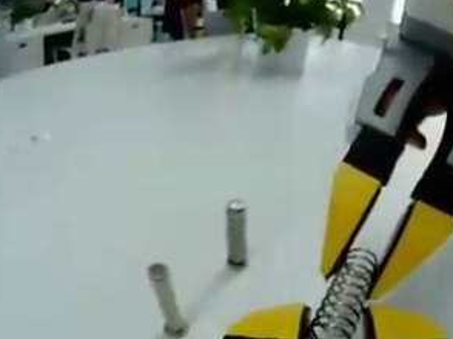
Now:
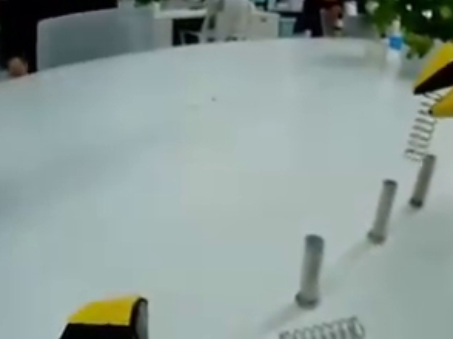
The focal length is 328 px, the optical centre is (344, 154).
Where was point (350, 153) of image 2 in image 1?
[164, 193]
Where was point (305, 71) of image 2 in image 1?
[148, 83]
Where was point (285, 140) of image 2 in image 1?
[92, 186]
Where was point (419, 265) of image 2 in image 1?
out of view
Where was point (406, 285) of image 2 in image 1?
out of view
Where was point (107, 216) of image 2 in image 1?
out of view
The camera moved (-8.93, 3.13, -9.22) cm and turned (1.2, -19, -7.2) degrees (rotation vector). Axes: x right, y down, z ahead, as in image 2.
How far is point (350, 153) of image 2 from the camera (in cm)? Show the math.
Same point in image 1: (164, 193)
Lens distortion: too large to triangulate
Estimated depth: about 43.1 cm
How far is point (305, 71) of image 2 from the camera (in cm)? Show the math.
Same point in image 1: (148, 83)
Lens distortion: too large to triangulate
Estimated depth: about 83.7 cm
